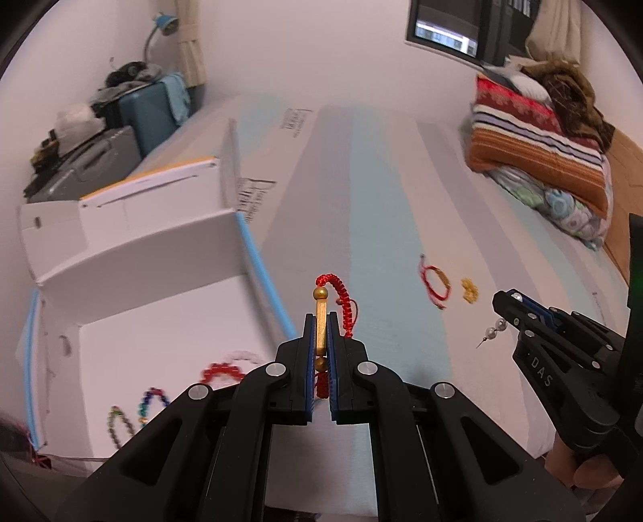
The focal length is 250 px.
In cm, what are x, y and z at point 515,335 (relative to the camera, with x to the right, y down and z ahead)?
(34.8, 12.7, 32.2)

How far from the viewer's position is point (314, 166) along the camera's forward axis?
63.9 cm

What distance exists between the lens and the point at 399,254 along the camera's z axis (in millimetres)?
430

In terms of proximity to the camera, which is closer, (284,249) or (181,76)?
(284,249)

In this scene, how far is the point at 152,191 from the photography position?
408mm

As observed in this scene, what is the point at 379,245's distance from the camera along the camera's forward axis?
44.2cm

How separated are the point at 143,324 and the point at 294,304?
0.763 ft

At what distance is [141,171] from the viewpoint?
2.022 feet

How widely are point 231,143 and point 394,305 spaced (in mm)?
318

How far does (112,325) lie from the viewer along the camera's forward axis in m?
0.275

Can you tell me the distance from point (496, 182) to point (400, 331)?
0.851 metres

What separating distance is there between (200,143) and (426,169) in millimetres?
761

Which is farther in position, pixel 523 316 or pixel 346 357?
pixel 523 316

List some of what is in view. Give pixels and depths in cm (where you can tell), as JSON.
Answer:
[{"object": "red bracelet", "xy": [335, 297]}, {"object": "white box", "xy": [168, 341], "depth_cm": 28.1}]

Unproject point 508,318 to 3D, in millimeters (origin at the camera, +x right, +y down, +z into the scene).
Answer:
(139, 40, 139)

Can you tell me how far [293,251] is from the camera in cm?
41.2

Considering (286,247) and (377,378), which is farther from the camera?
(286,247)

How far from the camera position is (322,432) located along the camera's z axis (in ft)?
0.774
